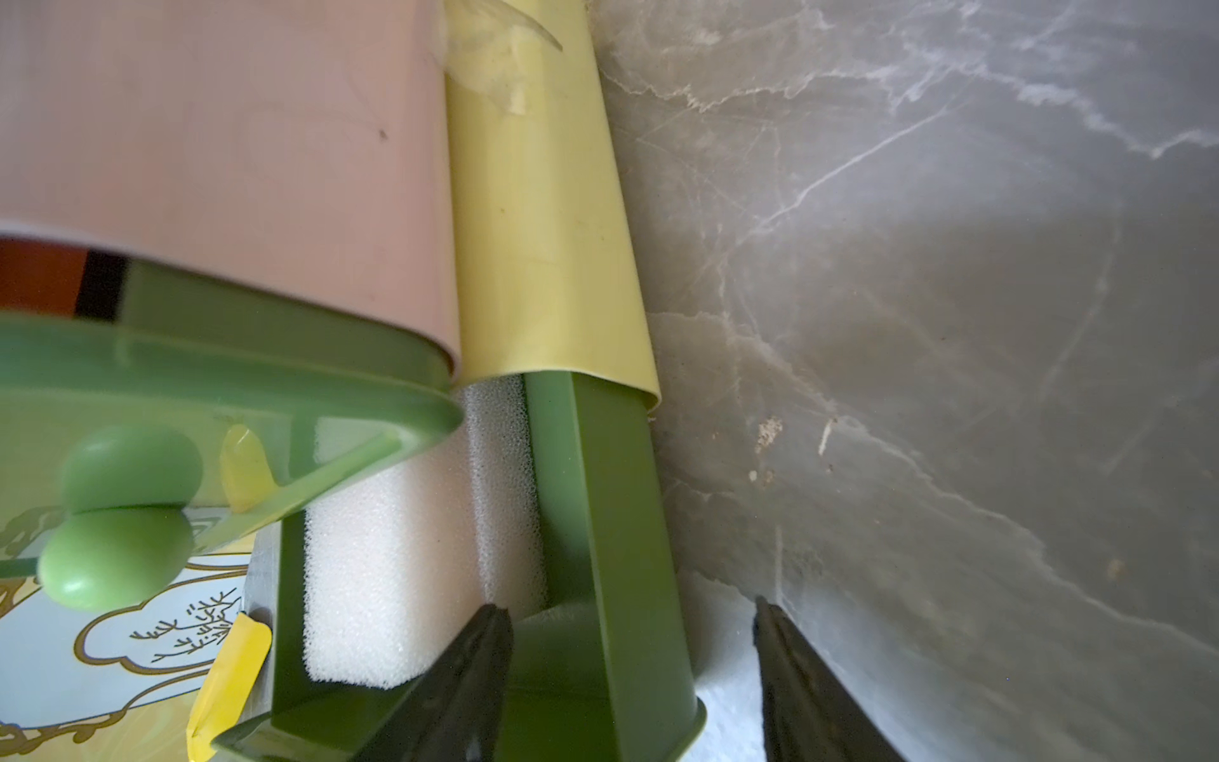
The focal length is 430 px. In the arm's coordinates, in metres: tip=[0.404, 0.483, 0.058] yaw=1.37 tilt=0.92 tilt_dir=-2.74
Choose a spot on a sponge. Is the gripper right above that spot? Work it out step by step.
Sponge: pixel (388, 580)
Spot straight below the gripper: (628, 627)
Gap right in the image ≈ -0.071 m
Gap up in the image ≈ 0.005 m
Image right, in the arm's axes = (cos(yaw), sin(yaw)) = (cos(1.37), sin(1.37)) = (0.199, 0.980)
Image up, in the arm's axes = (-sin(yaw), cos(yaw)) = (-0.980, 0.199)
Move = gap right × image right + gap up × image up = -0.071 × (0.199, 0.980) + 0.005 × (-0.980, 0.199) = (-0.019, -0.069) m
Target = tip + move = (0.404, 0.483) + (-0.019, -0.069) = (0.385, 0.414) m
Distance to move = √((-0.019)² + (-0.069)²) = 0.072 m
Lined up (within 0.02 m)? 0.072 ≥ 0.02, so no
